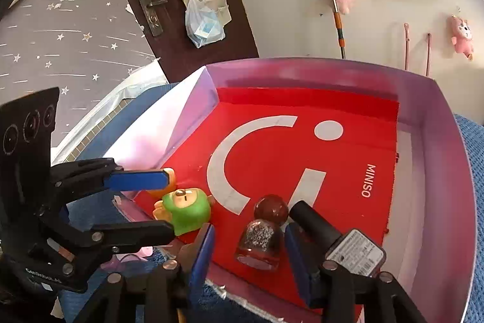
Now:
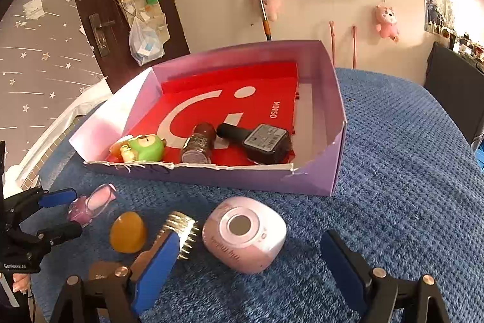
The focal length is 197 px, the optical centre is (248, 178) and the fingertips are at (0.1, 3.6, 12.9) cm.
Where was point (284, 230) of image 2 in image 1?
out of view
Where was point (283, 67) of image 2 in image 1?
[379, 103]
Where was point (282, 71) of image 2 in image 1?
[378, 109]
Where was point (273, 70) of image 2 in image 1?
[366, 104]
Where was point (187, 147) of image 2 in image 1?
[245, 246]
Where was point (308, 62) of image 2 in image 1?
[407, 100]
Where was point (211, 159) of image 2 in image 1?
[277, 265]
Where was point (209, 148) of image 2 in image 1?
[276, 245]
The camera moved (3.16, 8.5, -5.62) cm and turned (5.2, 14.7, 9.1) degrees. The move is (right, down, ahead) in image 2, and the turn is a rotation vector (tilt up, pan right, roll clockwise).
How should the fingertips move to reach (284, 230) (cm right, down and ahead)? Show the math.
Same point in image 1: out of view, so can't triangulate
Depth by eye: about 11.5 cm
Right of the camera = (x - centre x) * depth / focal length = (284 - 248) * 11.5 / 197 = 2.1 cm
Down from the camera = (y - centre y) * depth / focal length = (230 - 178) * 11.5 / 197 = 3.0 cm
From the fingertips = (right, down, depth) - fingertips = (2.1, 3.0, 11.5) - (0.1, 3.6, 12.9) = (2.0, -0.6, -1.4) cm
Between the fingers? maybe
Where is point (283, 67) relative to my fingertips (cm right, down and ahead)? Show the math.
Same point in image 1: (379, 103)
Lens distortion: large, but it mostly cancels out here
Without the rotation = (379, 103) rotated by (-5.2, -14.7, -9.1) degrees = (303, 117)
Disparity in y = 117 - 67 = 50 px
Pixels from centre = 117 - 178 = -61 px
Depth = (focal length * move down - pixels from centre * move ahead) / disparity = (197 * 8.5 - (-61) * (-5.62)) / 50 = (1674.5 - 342.82) / 50 = 1331.68 / 50 = 26.6 cm
Right of the camera: about 5.3 cm
Down from the camera: about -17.0 cm
From the fingertips = (right, down, depth) - fingertips = (5.3, -17.0, 26.6) - (0.1, 3.6, 12.9) = (5.2, -20.6, 13.7) cm
Between the fingers? no
